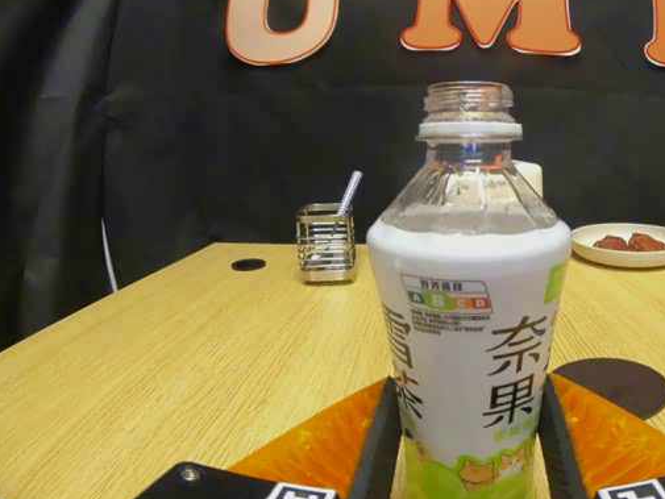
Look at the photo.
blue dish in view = NO.
estimated depth of the uncapped bottle (m) = 0.098
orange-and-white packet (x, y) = Not in this picture.
pixel (315, 29) camera range (m) = 0.706
the table at (144, 369) depth (m) = 0.324
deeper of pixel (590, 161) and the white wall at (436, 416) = Not in this picture.
pixel (556, 174) distance from viewpoint (m) = 0.669
